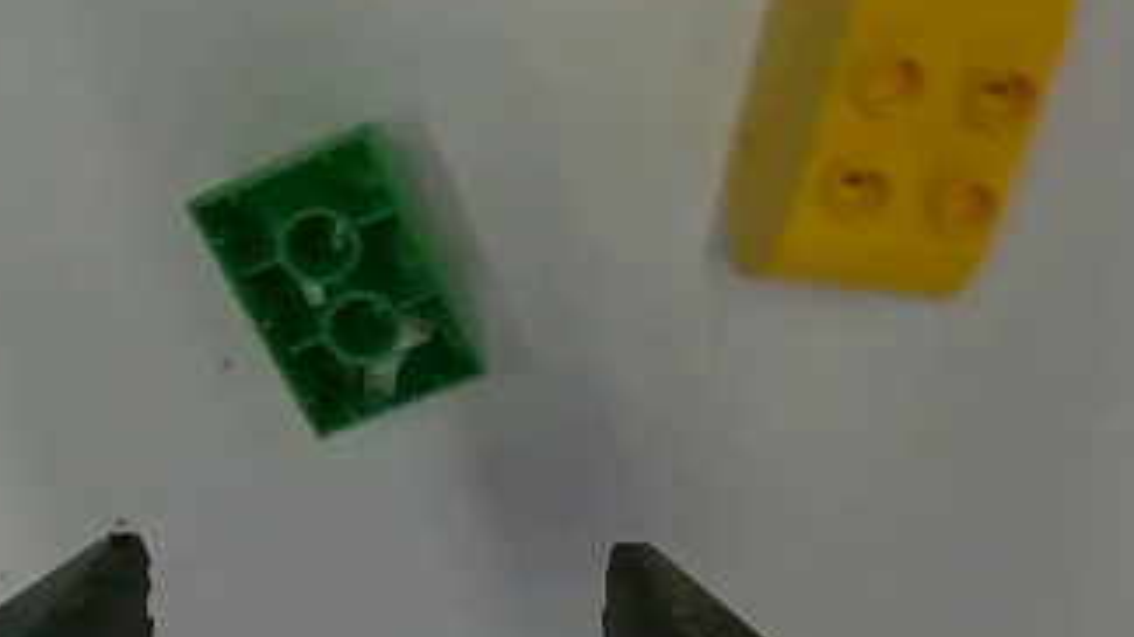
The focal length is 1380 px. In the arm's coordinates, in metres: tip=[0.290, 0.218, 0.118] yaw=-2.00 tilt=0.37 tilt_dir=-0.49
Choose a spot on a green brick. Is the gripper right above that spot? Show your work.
Green brick: at (341, 278)
Where the gripper would land: (382, 259)
Error right in the picture ≈ -0.007 m
Error up in the picture ≈ -0.002 m
Picture right, in the arm's axes = (cos(yaw), sin(yaw)) = (cos(-2.00), sin(-2.00)) = (-0.416, -0.909)
Picture up, in the arm's axes = (-sin(yaw), cos(yaw)) = (0.909, -0.416)
Move = error right · picture right + error up · picture up = -0.007 · (-0.416, -0.909) + (-0.002) · (0.909, -0.416) = (0.001, 0.007) m
Target = tip + move = (0.290, 0.218) + (0.001, 0.007) = (0.291, 0.225) m
Length of the move = √(0.001² + 0.007²) = 0.007 m
Lined up (within 0.02 m)? 0.007 < 0.02, so yes
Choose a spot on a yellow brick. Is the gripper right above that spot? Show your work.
Yellow brick: at (908, 82)
Where the gripper would land: (382, 259)
Error right in the picture ≈ 0.074 m
Error up in the picture ≈ 0.033 m
Picture right, in the arm's axes = (cos(yaw), sin(yaw)) = (cos(-2.00), sin(-2.00)) = (-0.416, -0.909)
Picture up, in the arm's axes = (-sin(yaw), cos(yaw)) = (0.909, -0.416)
Move = error right · picture right + error up · picture up = 0.074 · (-0.416, -0.909) + 0.033 · (0.909, -0.416) = (-0.001, -0.081) m
Target = tip + move = (0.290, 0.218) + (-0.001, -0.081) = (0.289, 0.137) m
Length of the move = √((-0.001)² + (-0.081)²) = 0.081 m
Lined up (within 0.02 m)? 0.081 ≥ 0.02, so no
